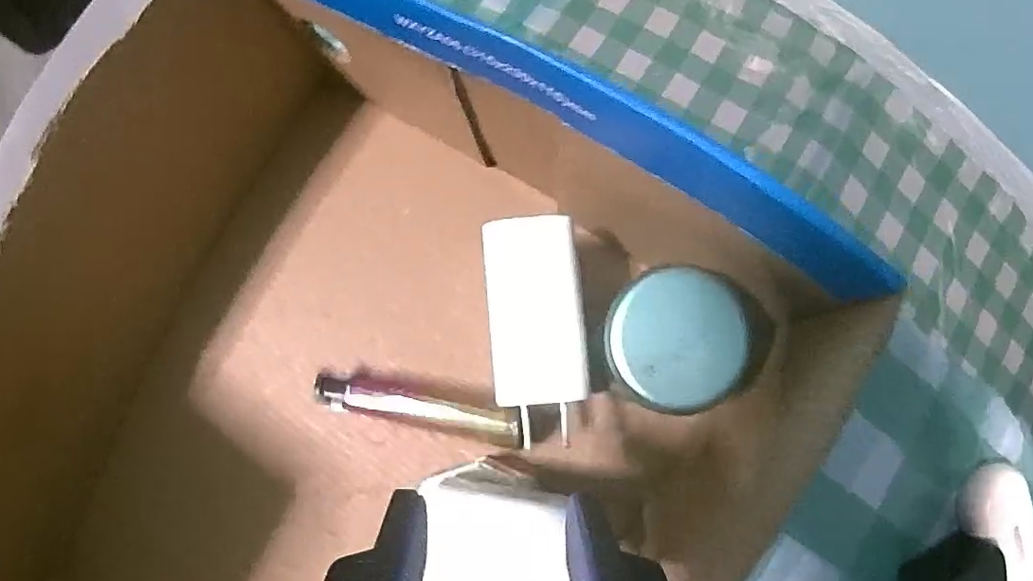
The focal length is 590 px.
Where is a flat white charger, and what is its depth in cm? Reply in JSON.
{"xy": [534, 310], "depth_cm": 17.6}
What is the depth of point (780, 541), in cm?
21.1
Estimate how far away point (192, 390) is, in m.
0.24
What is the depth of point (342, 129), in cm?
23.8
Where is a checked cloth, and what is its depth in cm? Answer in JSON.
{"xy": [946, 281], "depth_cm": 51.0}
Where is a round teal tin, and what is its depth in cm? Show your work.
Position in the image: (676, 338)
Edges: (625, 288), (743, 390)
Size in pixels = sqrt((743 - 625)^2 + (390 - 288)^2) = 156 px
Physical size ≈ 4.4 cm
Distance = focal length * physical size / size in pixels = 590 * 4.4 / 156 = 16.6 cm
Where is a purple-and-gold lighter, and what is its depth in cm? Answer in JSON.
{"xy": [415, 405], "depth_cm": 22.0}
